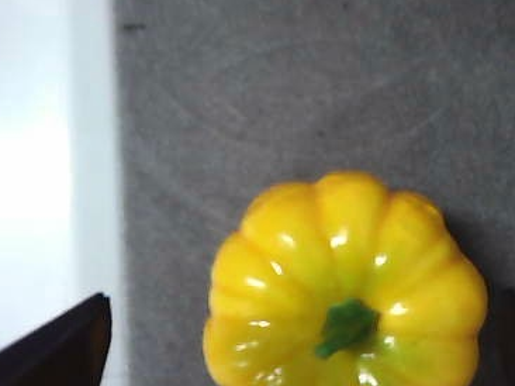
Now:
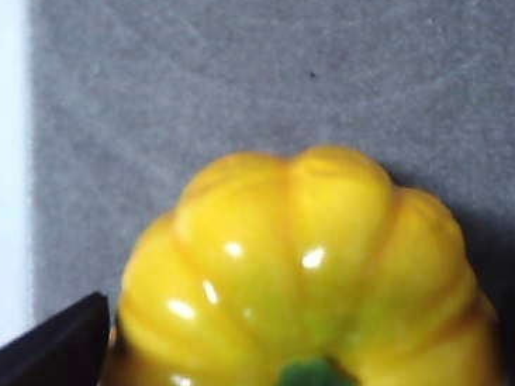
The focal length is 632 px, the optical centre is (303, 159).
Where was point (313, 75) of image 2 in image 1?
[321, 133]
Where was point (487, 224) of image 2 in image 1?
[463, 231]
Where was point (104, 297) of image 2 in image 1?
on the gripper
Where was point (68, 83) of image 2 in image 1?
[147, 155]
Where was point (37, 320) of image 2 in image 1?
[130, 331]
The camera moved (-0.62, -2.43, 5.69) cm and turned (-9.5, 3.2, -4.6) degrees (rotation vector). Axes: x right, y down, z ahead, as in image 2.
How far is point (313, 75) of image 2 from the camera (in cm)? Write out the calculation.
Same point in image 1: (321, 133)
Lens distortion: small
With the camera's turn undone = (321, 133) rotated by (9.5, -3.2, 4.6) degrees = (292, 27)
Parallax in y = 27 - 75 = -48 px
Pixels from centre = 27 - 159 = -132 px
Depth = (focal length * move down - pixels from centre * move ahead) / parallax = (632 * (-2.43) - (-132) * 5.69) / (-48) = (-1535.76 - (-751.08)) / (-48) = -784.68 / (-48) = 16.3 cm
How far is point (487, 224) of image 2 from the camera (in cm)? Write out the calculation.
Same point in image 1: (463, 231)
Lens distortion: small
With the camera's turn undone = (463, 231) rotated by (9.5, -3.2, 4.6) degrees = (423, 137)
Parallax in y = 137 - 224 = -87 px
Pixels from centre = 137 - 159 = -22 px
Depth = (focal length * move down - pixels from centre * move ahead) / parallax = (632 * (-2.43) - (-22) * 5.69) / (-87) = (-1535.76 - (-125.18)) / (-87) = -1410.58 / (-87) = 16.2 cm
